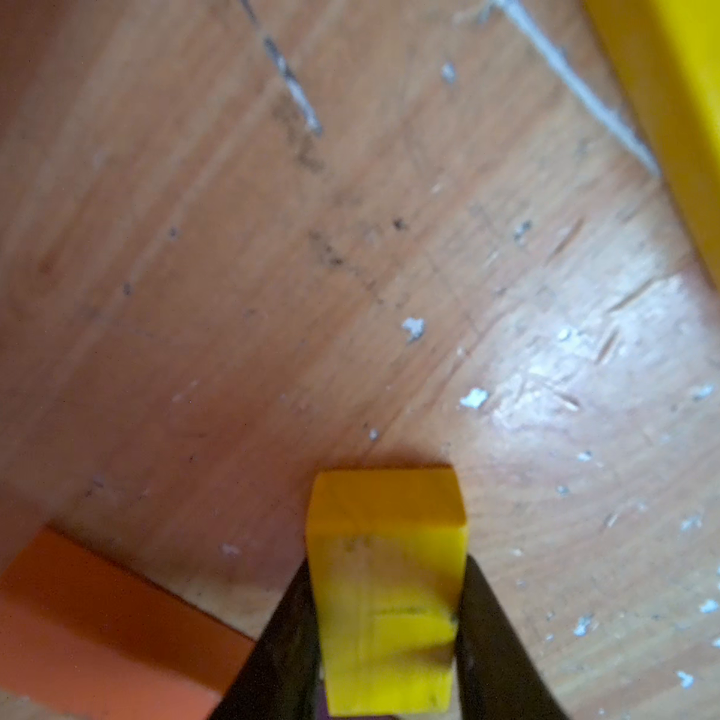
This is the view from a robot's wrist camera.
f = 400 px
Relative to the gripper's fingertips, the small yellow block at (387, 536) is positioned 0 millimetres left, 28 millimetres up and 13 millimetres back.
